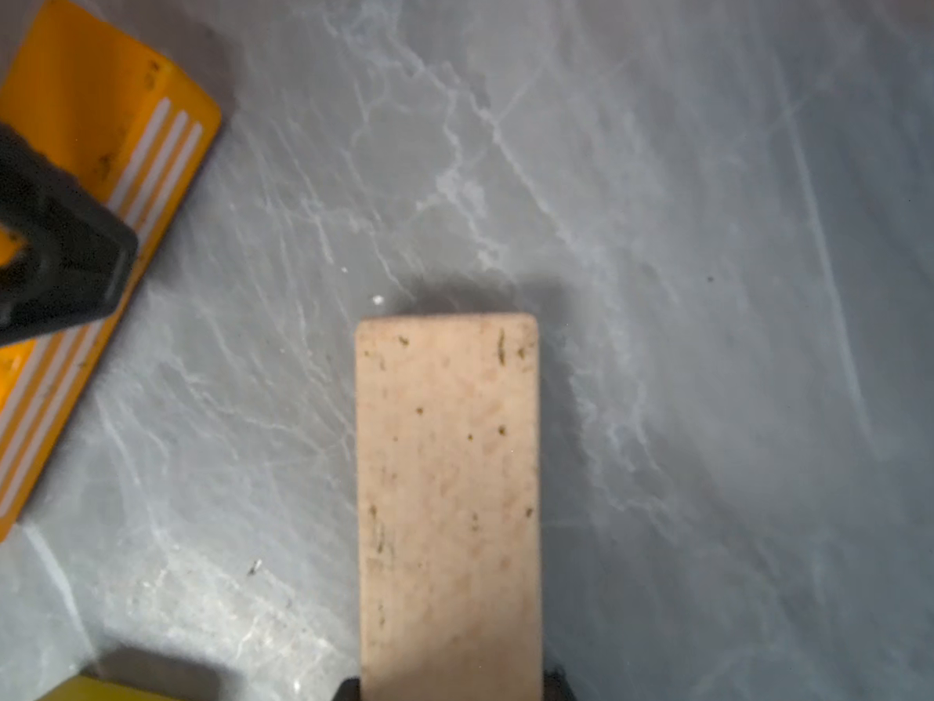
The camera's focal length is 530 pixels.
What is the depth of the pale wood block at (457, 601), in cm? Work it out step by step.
Actual size ≈ 2.8 cm
Opposite edges: (360, 603), (540, 600)
Size in the image = √((540 − 360)² + (603 − 600)²) = 180 px
Depth = focal length × actual size ÷ size in the image = 530 × 2.8 ÷ 180 = 8.2 cm
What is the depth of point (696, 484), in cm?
9.5
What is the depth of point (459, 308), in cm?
9.7
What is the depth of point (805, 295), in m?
0.09
